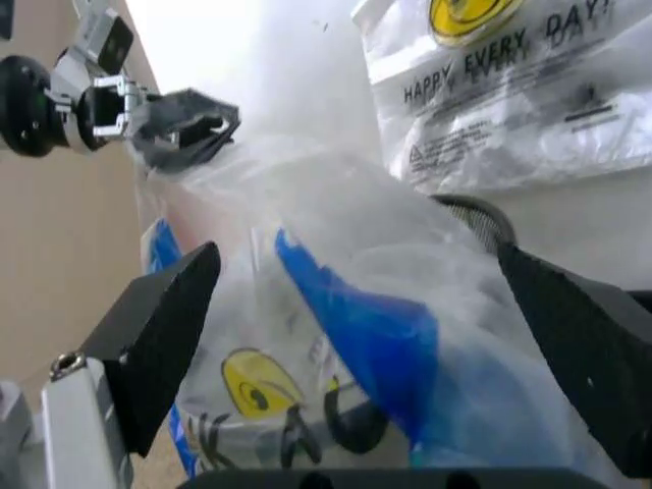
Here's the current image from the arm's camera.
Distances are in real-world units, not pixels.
The vector from the spot at pixel x=405, y=34 to the spot at pixel x=367, y=94 has a length of 119 millimetres.
From the lens, the spot at pixel x=149, y=38 is about 806 millimetres away.
Measured point to point, the spot at pixel x=149, y=38 and the spot at pixel x=39, y=217 are 1277 millimetres apart.
In camera coordinates, the spot at pixel x=603, y=62 has a depth of 312 millimetres.
